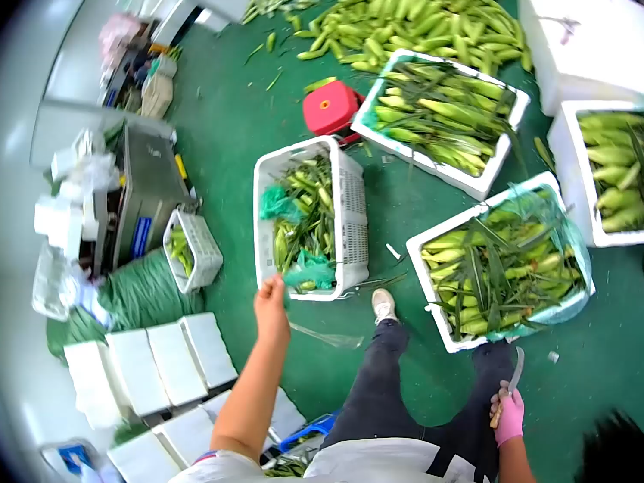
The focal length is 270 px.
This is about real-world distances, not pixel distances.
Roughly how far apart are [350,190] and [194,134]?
2218 mm

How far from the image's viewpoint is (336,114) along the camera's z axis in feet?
3.695

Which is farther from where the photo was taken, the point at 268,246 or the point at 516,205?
the point at 268,246

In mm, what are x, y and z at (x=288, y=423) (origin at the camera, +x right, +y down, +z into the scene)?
(-258, 1194, 1440)

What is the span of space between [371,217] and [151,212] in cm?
188.1

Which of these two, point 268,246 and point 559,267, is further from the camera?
point 268,246

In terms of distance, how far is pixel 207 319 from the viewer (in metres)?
2.082

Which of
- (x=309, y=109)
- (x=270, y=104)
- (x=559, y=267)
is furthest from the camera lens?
(x=270, y=104)

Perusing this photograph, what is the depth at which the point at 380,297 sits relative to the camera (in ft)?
4.064

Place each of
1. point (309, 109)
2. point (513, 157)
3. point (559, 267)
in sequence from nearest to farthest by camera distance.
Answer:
point (559, 267)
point (513, 157)
point (309, 109)

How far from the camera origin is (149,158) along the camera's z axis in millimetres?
2082

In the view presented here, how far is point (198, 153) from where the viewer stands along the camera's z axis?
7.750 feet

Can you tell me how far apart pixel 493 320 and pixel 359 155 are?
1.051m

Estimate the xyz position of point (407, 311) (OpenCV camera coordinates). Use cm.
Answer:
(41.0, 34.0, 120.1)

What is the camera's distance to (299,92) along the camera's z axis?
1.628 metres

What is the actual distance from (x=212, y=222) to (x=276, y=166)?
45.11 inches

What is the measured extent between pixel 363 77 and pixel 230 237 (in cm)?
148.7

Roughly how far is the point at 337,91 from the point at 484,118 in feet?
2.382

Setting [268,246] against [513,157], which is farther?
[268,246]

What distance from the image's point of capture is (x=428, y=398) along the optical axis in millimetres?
1140

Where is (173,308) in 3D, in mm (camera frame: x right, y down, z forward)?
(-1338, 579, 2035)

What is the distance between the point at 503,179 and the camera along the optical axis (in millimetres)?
1000

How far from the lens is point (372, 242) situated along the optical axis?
52.41 inches
